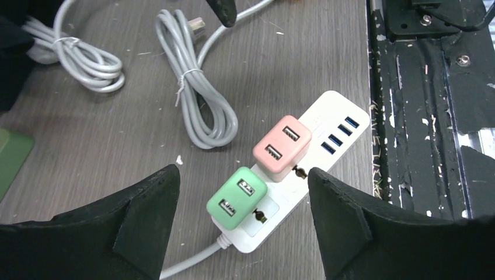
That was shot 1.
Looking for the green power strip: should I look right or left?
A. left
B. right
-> A.
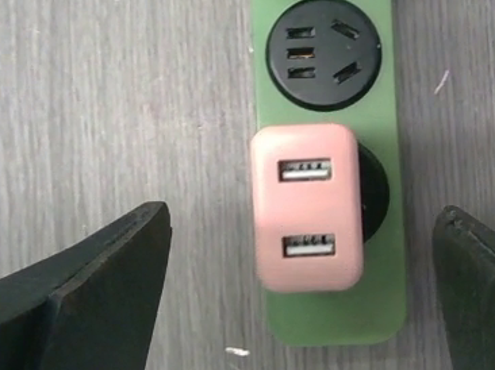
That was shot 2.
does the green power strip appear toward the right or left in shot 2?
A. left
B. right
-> B.
